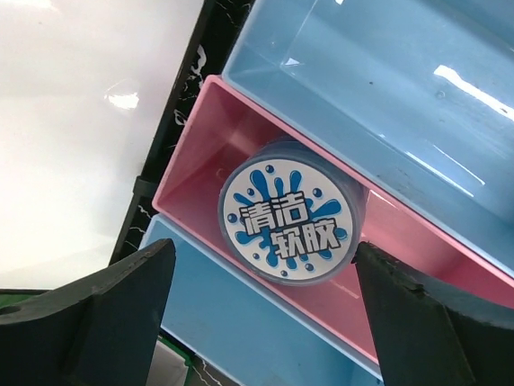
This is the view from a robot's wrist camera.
Imagine wiping the image blank with a sideways stroke beginning at the left border. Does the light blue bin at (x=421, y=80) vanish ahead of the centre point? Answer: No.
Poking the light blue bin at (x=421, y=80) so it moves toward the image's vertical centre line: left or right side? Answer: Right.
